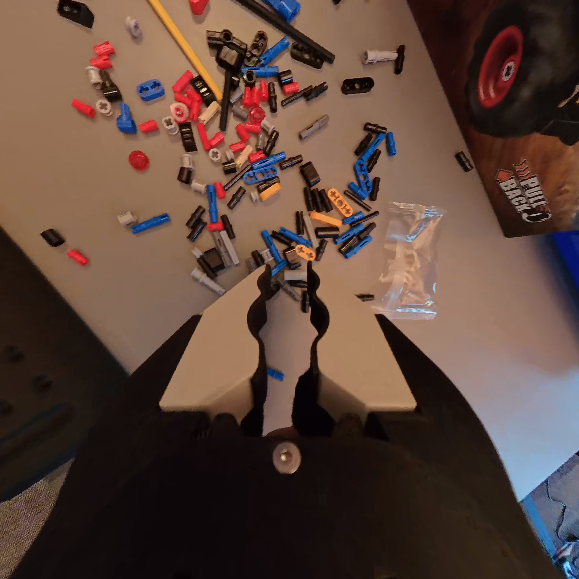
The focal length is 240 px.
Prompt: For this image, is the point at (440, 353) less than 40 cm away from the camera? Yes or no?
Response: yes

Prompt: The point at (1, 215) is how far from the camera? Tell me briefly.
Response: It's 14.1 cm away.

Prompt: What's the distance to the point at (165, 206) from the camera position? Tell me briefly.
Response: 15.6 cm, roughly.

